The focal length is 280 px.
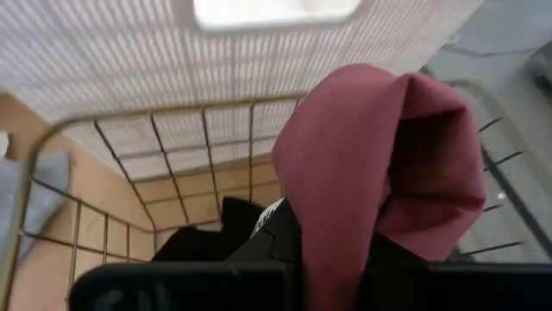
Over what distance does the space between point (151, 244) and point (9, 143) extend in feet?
0.575

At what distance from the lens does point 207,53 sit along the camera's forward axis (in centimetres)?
14.1

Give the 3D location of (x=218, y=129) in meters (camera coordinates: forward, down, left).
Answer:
(0.208, -0.021, 0.043)

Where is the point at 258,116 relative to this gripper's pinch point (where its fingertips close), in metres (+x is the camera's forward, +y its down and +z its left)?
(0.095, -0.049, 0.024)

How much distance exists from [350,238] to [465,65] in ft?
7.186

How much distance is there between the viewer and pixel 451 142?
0.287 feet

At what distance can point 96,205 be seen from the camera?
0.247 metres

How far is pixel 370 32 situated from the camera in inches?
6.34

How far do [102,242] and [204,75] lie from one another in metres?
0.177

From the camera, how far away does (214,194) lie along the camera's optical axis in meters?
0.263

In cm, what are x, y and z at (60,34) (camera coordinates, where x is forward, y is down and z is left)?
(11.3, -5.1, 8.9)

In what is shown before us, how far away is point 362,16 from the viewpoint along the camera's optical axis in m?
0.149

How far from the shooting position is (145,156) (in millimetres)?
212

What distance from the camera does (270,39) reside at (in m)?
0.146

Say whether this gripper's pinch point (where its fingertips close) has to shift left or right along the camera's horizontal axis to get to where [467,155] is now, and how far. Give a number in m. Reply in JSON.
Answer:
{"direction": "right", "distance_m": 0.049}

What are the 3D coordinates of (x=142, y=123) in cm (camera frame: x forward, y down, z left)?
(17.5, -2.1, 8.5)

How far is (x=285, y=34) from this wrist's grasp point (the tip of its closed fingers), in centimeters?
9.1

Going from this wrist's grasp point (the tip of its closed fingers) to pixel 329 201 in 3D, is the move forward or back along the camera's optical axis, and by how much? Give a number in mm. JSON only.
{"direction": "back", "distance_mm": 41}

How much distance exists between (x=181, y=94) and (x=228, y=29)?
51 millimetres

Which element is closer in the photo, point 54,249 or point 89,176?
point 54,249

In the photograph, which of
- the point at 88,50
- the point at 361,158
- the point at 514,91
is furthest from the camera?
the point at 514,91

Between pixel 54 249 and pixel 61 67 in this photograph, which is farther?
pixel 54 249

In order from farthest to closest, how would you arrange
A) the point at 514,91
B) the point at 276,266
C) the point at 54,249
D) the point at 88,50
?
the point at 514,91, the point at 54,249, the point at 88,50, the point at 276,266

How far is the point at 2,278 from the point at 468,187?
0.177 m

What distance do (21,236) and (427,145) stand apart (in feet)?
0.552

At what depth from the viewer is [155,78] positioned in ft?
0.483

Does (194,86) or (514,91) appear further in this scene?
(514,91)
